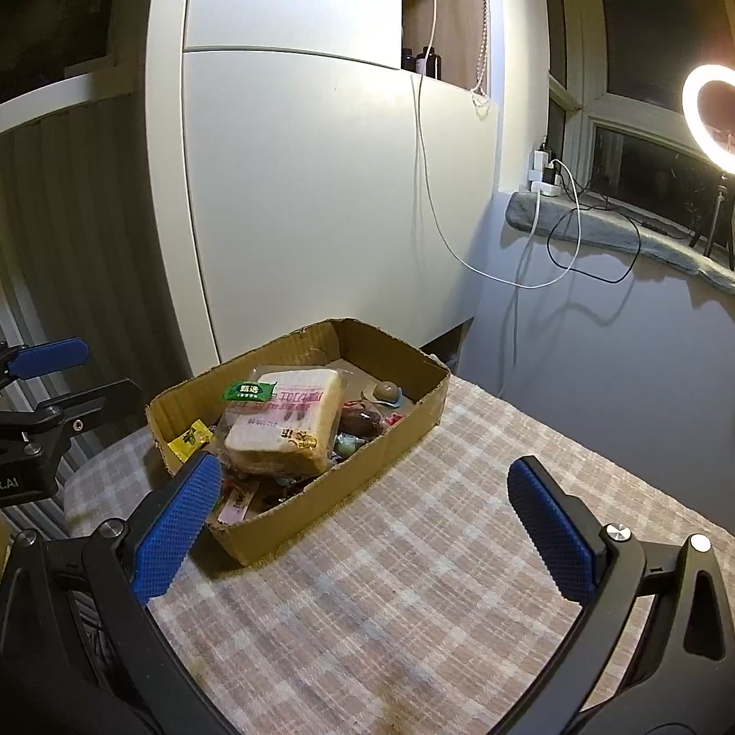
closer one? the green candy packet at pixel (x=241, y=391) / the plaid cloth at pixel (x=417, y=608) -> the plaid cloth
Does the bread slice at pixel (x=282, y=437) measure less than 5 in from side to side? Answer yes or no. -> yes
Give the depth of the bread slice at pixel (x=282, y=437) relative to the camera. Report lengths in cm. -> 24.3 cm
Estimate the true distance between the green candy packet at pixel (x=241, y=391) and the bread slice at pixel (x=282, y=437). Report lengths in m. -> 0.063 m
